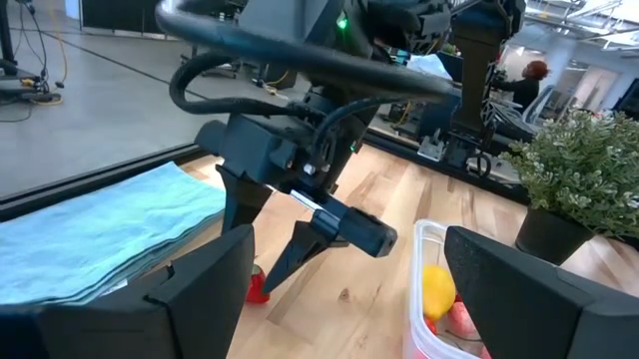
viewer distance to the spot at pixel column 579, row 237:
45.0 centimeters
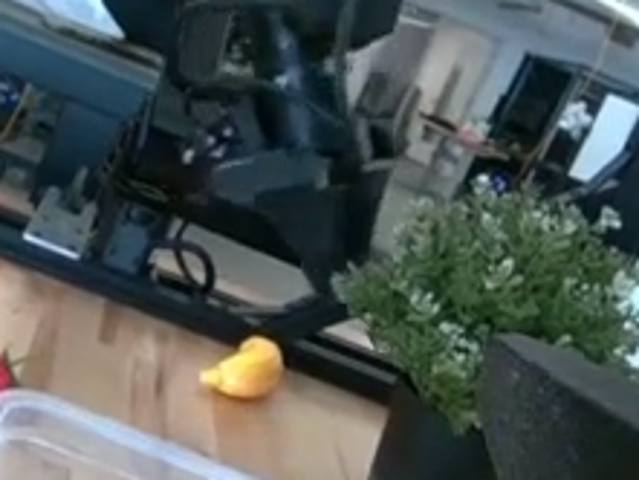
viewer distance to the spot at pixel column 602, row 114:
459.5 centimeters
